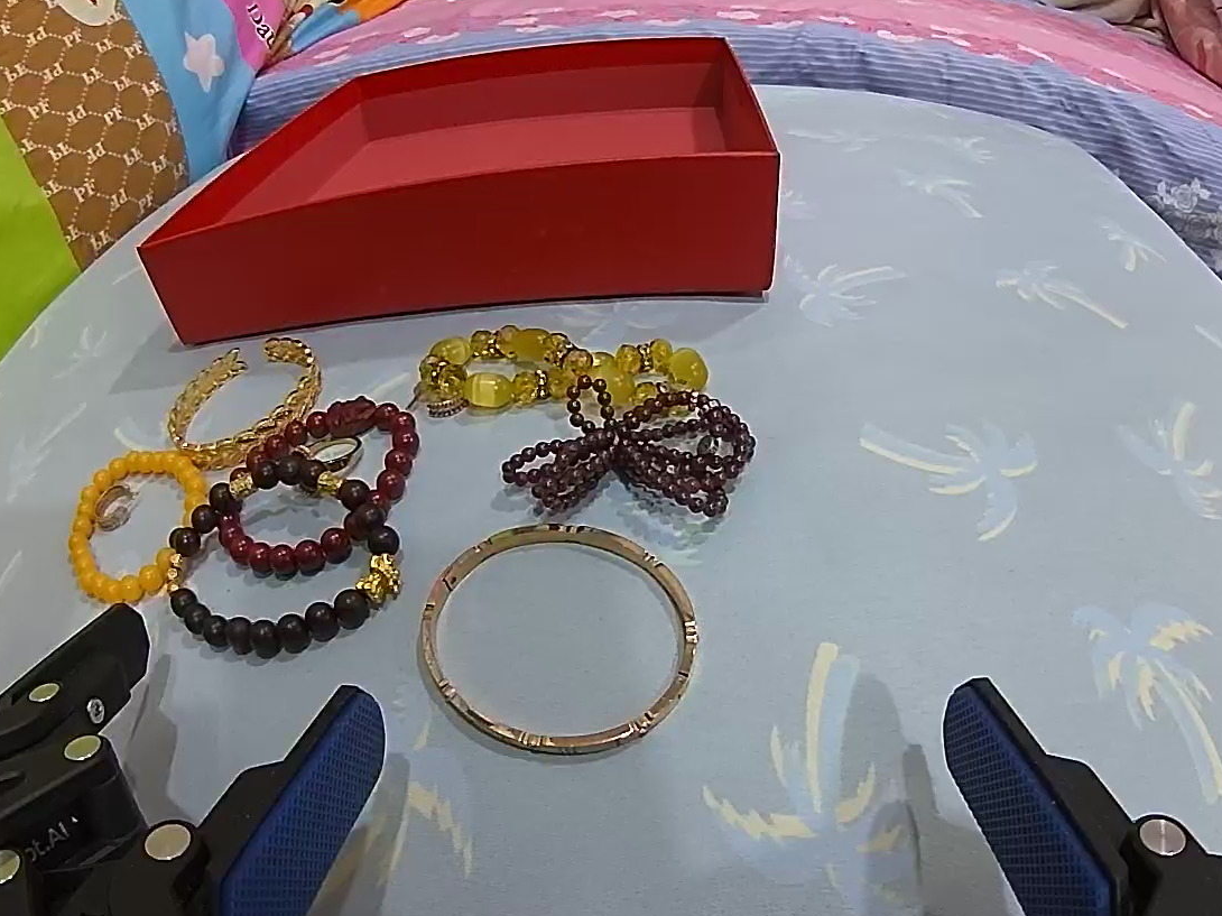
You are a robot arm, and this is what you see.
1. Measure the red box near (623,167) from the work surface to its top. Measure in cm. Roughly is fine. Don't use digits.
Five centimetres.
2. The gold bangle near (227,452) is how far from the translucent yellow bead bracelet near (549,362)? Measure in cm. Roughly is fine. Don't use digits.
Eleven centimetres.
